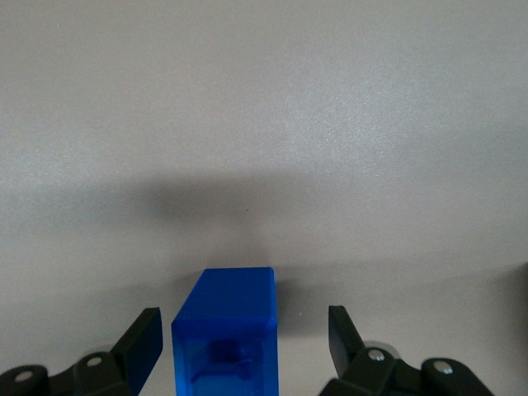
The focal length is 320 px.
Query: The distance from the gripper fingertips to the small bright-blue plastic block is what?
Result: About 20 mm.
